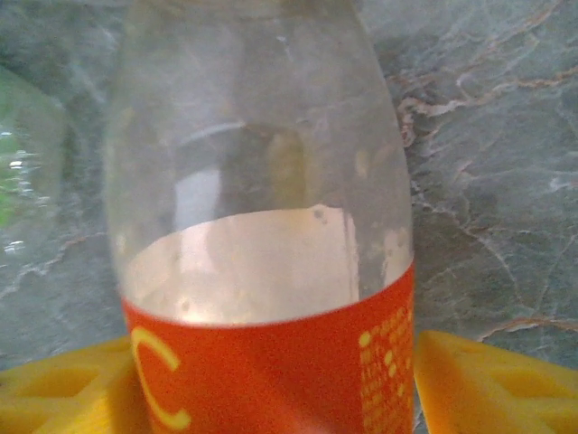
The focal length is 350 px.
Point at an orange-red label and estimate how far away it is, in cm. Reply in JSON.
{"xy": [330, 372], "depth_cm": 5.0}
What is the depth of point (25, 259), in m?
0.13
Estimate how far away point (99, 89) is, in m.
0.10
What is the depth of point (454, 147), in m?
0.09
